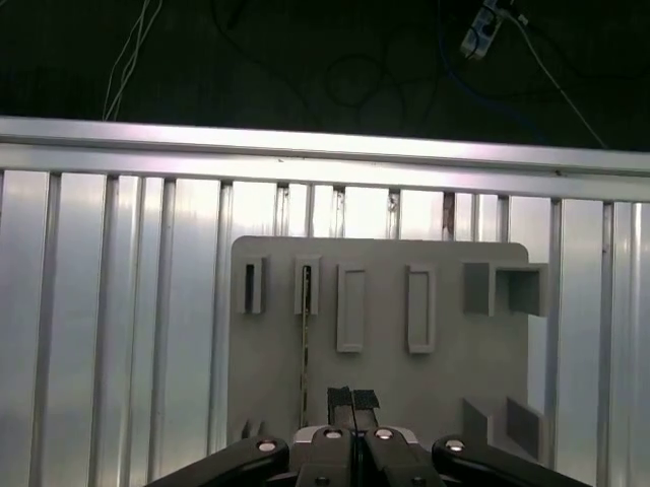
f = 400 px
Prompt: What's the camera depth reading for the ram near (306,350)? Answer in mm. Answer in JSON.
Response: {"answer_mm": 271}

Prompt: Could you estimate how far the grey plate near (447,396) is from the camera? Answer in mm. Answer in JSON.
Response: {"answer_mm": 275}

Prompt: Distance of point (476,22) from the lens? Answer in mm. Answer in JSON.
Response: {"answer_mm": 1124}

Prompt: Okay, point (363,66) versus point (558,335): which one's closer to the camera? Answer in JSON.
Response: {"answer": "point (558,335)"}

